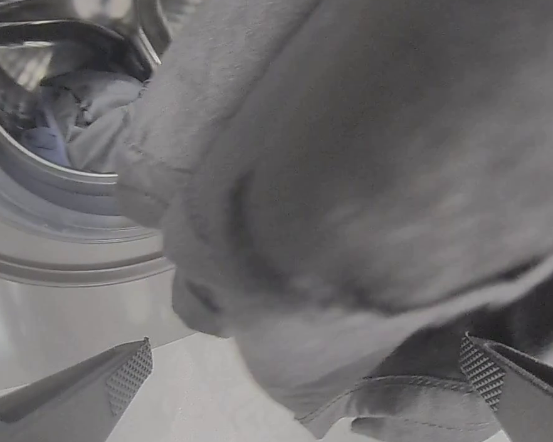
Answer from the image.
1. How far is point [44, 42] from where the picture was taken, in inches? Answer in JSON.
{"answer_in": 14.3}
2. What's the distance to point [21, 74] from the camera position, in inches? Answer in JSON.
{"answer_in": 14.8}
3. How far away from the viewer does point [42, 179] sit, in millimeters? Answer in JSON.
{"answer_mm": 269}
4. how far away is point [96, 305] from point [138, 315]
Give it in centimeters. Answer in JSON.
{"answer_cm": 7.7}
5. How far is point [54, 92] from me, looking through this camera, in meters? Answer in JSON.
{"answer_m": 0.382}
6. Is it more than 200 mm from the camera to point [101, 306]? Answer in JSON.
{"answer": true}
